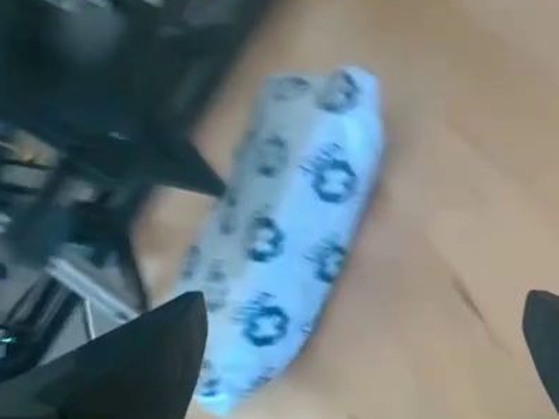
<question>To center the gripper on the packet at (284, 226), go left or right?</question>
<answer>left</answer>
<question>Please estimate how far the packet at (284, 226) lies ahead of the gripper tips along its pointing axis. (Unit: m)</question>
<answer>0.132 meters</answer>
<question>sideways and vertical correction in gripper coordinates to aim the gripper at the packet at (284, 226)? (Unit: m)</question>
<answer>left 0.036 meters, then down 0.024 meters</answer>
